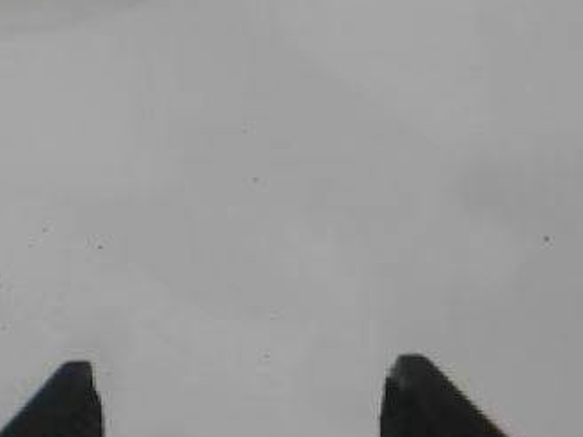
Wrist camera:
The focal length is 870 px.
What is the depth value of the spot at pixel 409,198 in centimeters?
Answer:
Around 29.7cm
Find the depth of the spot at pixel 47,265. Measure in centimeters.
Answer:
Around 28.6cm
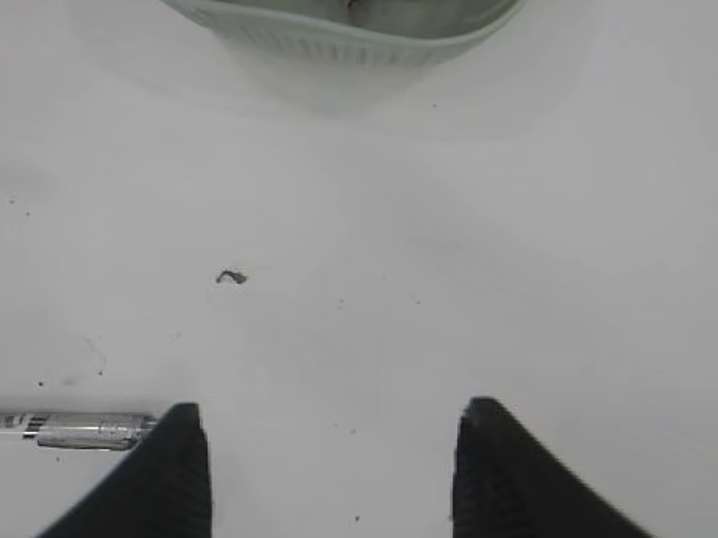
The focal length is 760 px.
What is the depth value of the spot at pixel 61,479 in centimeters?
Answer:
Around 34.1cm
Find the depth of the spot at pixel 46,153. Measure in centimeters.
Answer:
Around 33.7cm
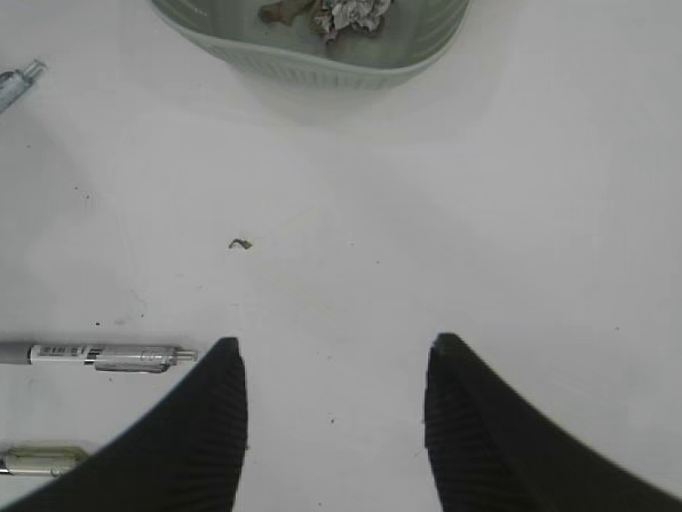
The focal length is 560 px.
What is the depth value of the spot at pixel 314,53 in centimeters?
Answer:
Around 33.0cm
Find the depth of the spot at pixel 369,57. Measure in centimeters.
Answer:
Around 33.2cm
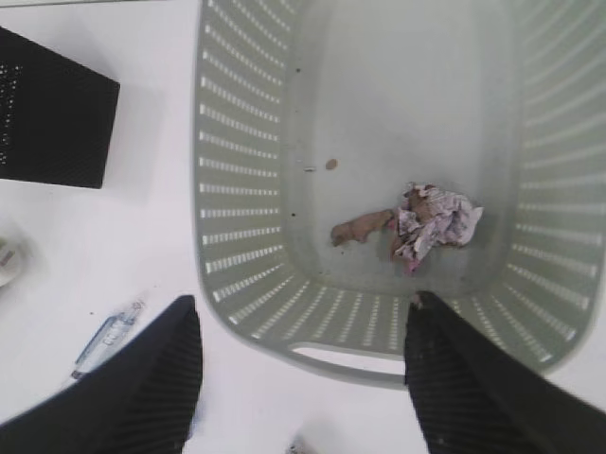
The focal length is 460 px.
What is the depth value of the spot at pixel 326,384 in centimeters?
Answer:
Around 27.0cm
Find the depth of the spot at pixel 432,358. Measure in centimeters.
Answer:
Around 9.9cm
